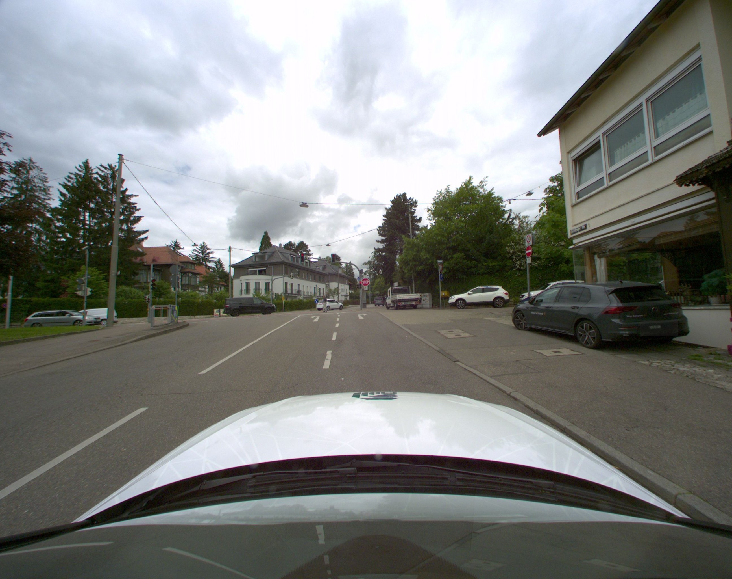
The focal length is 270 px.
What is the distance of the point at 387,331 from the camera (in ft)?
32.9

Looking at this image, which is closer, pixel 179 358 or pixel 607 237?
pixel 179 358

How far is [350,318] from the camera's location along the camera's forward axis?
15.5 metres

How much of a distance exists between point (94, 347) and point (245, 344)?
508cm

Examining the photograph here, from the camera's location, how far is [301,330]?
10697 millimetres

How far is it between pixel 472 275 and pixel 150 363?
21.8 m

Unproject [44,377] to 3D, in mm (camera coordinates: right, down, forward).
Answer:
(-6711, 1804, 5626)

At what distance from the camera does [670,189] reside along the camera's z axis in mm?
6284

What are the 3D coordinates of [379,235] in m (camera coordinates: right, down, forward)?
(1.15, -7.52, 39.80)

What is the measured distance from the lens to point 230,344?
27.2 ft

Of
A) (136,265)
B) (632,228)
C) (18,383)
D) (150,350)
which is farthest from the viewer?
(136,265)

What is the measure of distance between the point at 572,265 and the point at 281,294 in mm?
47482

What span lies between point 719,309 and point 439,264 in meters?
17.3

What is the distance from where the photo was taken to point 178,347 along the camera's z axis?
8.18m

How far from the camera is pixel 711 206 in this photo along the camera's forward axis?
5.36 m

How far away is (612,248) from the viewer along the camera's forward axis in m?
8.38

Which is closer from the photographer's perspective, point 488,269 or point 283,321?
point 283,321

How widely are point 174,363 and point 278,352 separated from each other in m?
2.27

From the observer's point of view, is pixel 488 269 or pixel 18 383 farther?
pixel 488 269

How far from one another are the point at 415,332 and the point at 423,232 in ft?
54.6

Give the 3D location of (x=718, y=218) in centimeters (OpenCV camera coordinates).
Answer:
(659, -129, 519)

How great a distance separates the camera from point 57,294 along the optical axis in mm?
36669

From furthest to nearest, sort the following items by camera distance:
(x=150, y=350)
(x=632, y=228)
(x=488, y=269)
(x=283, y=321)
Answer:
1. (x=488, y=269)
2. (x=283, y=321)
3. (x=150, y=350)
4. (x=632, y=228)
